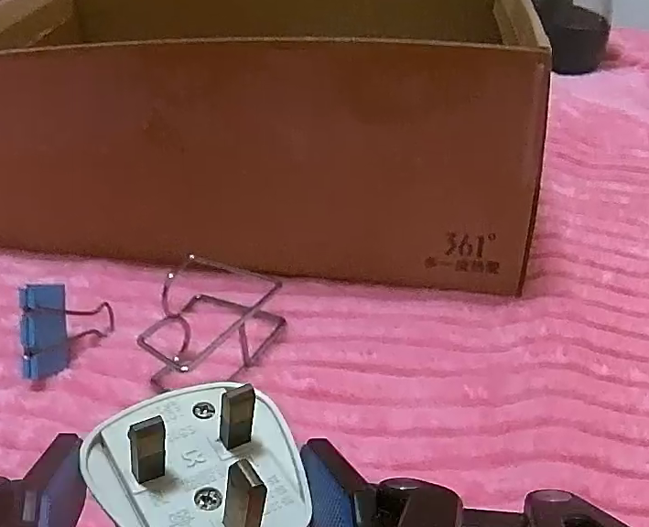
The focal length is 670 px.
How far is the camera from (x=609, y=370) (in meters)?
0.30

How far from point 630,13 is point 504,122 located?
0.95 m

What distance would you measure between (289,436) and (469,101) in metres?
0.19

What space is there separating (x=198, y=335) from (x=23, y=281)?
0.376 ft

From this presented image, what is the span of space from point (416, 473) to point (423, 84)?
0.16 metres

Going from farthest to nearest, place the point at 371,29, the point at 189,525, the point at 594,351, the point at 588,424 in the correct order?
the point at 371,29
the point at 594,351
the point at 588,424
the point at 189,525

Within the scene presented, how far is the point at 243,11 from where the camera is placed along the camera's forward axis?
0.48m

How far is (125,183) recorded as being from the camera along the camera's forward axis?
336 mm

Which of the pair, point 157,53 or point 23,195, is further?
point 23,195

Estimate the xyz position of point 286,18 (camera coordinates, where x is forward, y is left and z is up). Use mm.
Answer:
(483, 23, 180)

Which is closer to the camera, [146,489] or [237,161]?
[146,489]

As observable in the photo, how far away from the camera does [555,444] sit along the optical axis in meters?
0.26

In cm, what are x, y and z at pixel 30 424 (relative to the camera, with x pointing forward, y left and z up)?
(26.5, 12.2, -6.8)

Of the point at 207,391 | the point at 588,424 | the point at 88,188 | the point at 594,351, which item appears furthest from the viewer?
the point at 88,188

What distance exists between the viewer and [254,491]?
11.3 cm

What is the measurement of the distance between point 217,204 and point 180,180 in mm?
22

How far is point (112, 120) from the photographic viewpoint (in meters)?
0.32

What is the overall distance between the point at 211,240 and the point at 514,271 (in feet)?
0.51

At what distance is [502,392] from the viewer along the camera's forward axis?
0.944 ft

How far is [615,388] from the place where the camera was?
0.946 ft

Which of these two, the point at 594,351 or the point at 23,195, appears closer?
the point at 594,351

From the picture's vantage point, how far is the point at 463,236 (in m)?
0.32

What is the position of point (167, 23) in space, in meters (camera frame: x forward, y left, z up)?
(0.498, 0.116, 0.187)
